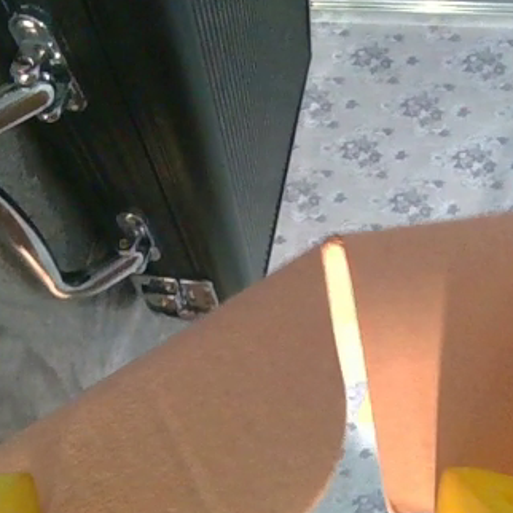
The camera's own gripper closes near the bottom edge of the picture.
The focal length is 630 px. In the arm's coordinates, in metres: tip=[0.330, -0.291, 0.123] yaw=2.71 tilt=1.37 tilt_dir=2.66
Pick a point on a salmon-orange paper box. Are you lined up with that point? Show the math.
Salmon-orange paper box: pixel (187, 429)
Spot straight below the gripper: (234, 505)
Error right in the image ≈ 0.007 m (as if seen from straight overhead; perspective puts the point's pixel left of the landing spot)
Error up in the image ≈ 0.007 m
Image right, in the arm's axes = (cos(yaw), sin(yaw)) = (cos(2.71), sin(2.71)) = (-0.908, 0.418)
Image up, in the arm's axes = (-sin(yaw), cos(yaw)) = (-0.418, -0.908)
Move = error right · image right + error up · image up = 0.007 · (-0.908, 0.418) + 0.007 · (-0.418, -0.908) = (-0.009, -0.003) m
New position = tip + move = (0.330, -0.291) + (-0.009, -0.003) = (0.321, -0.294) m
Length of the move = √((-0.009)² + (-0.003)²) = 0.009 m
Lined up (within 0.02 m)? 0.009 < 0.02, so yes
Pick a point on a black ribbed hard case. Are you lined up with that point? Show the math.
Black ribbed hard case: pixel (171, 46)
Spot straight below the gripper: (234, 505)
Error right in the image ≈ 0.107 m (as if seen from straight overhead; perspective puts the point's pixel left of the landing spot)
Error up in the image ≈ 0.048 m
Image right, in the arm's axes = (cos(yaw), sin(yaw)) = (cos(2.71), sin(2.71)) = (-0.908, 0.418)
Image up, in the arm's axes = (-sin(yaw), cos(yaw)) = (-0.418, -0.908)
Move = error right · image right + error up · image up = 0.107 · (-0.908, 0.418) + 0.048 · (-0.418, -0.908) = (-0.117, 0.001) m
New position = tip + move = (0.330, -0.291) + (-0.117, 0.001) = (0.213, -0.290) m
Length of the move = √((-0.117)² + 0.001²) = 0.117 m
Lined up (within 0.02 m)? 0.117 ≥ 0.02, so no
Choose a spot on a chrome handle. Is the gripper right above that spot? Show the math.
Chrome handle: pixel (3, 214)
Spot straight below the gripper: (234, 505)
Error right in the image ≈ 0.097 m (as if seen from straight overhead; perspective puts the point's pixel left of the landing spot)
Error up in the image ≈ -0.002 m
Image right, in the arm's axes = (cos(yaw), sin(yaw)) = (cos(2.71), sin(2.71)) = (-0.908, 0.418)
Image up, in the arm's axes = (-sin(yaw), cos(yaw)) = (-0.418, -0.908)
Move = error right · image right + error up · image up = 0.097 · (-0.908, 0.418) + (-0.002) · (-0.418, -0.908) = (-0.087, 0.042) m
New position = tip + move = (0.330, -0.291) + (-0.087, 0.042) = (0.243, -0.249) m
Length of the move = √((-0.087)² + 0.042²) = 0.097 m
Lined up (within 0.02 m)? 0.097 ≥ 0.02, so no
